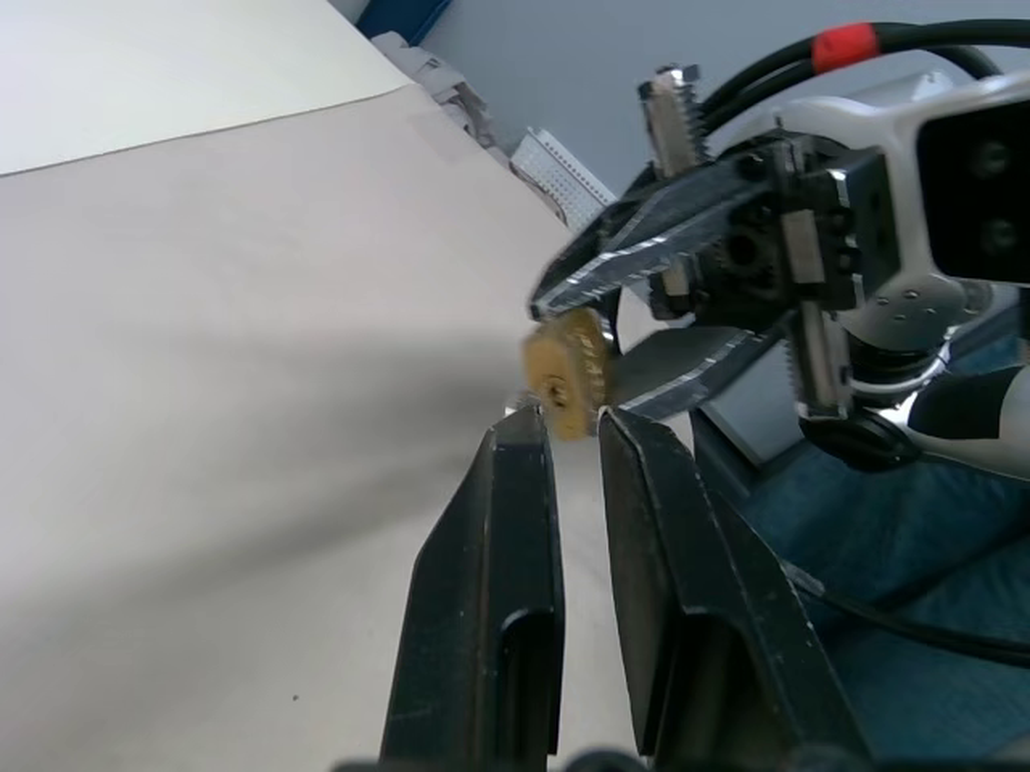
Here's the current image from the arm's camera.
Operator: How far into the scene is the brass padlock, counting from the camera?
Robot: Roughly 13 centimeters
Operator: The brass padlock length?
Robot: Roughly 3 centimeters
